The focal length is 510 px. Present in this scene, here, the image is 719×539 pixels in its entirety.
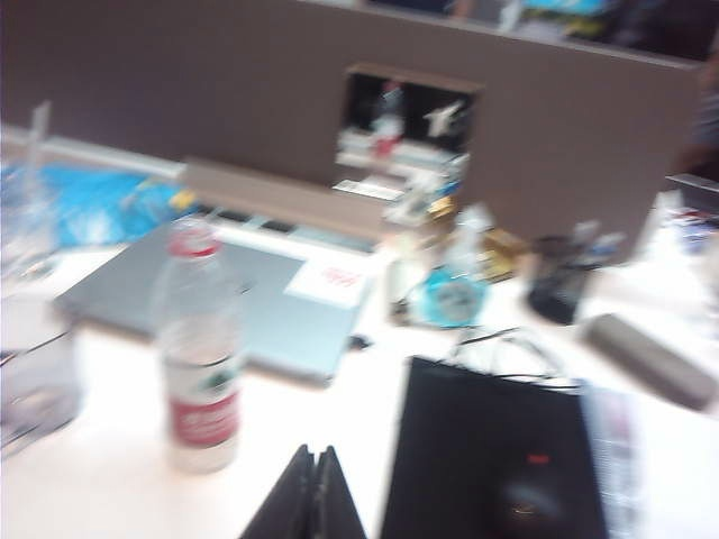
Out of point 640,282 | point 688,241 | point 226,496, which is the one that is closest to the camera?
point 226,496

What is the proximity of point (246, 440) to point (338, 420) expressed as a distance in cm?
9.0

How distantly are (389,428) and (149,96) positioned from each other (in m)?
0.728

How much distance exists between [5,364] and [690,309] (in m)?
0.896

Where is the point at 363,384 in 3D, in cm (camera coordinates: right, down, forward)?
(-0.3, 12.7, 55.6)

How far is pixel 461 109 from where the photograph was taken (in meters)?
0.794

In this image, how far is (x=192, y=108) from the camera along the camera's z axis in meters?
0.890

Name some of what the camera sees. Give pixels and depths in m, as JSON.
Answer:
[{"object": "bottle", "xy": [200, 347], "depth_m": 0.366}, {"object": "mug", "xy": [35, 376], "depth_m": 0.427}]

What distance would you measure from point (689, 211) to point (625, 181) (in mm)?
497

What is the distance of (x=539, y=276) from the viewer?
717 mm

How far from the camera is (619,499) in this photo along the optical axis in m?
0.451

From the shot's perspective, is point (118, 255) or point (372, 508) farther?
point (118, 255)

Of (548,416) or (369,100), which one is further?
(369,100)

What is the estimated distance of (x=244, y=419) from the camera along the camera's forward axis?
19.31 inches

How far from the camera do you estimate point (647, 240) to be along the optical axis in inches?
35.45

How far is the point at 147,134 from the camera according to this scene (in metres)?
0.939

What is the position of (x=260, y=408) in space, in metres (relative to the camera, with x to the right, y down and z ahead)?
(-0.105, 0.139, 0.506)

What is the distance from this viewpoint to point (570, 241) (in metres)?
0.728
